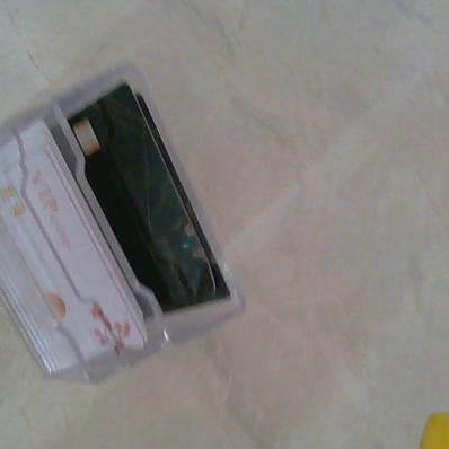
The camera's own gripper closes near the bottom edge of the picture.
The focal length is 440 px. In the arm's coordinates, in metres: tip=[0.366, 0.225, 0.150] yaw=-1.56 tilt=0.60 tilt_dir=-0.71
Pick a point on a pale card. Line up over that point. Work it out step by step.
Pale card: at (56, 254)
Going straight down, the gripper lands at: (98, 351)
Error right in the picture ~ -0.017 m
Error up in the picture ~ 0.041 m
Picture right, in the arm's axes = (cos(yaw), sin(yaw)) = (cos(-1.56), sin(-1.56)) = (0.011, -1.000)
Picture up, in the arm's axes = (-sin(yaw), cos(yaw)) = (1.000, 0.011)
Move = error right * picture right + error up * picture up = -0.017 * (0.011, -1.000) + 0.041 * (1.000, 0.011) = (0.041, 0.017) m
New position = tip + move = (0.366, 0.225) + (0.041, 0.017) = (0.407, 0.242) m
Length of the move = sqrt(0.041**2 + 0.017**2) = 0.044 m
Lined up before the move (within 0.02 m)? 0.044 >= 0.02, so no
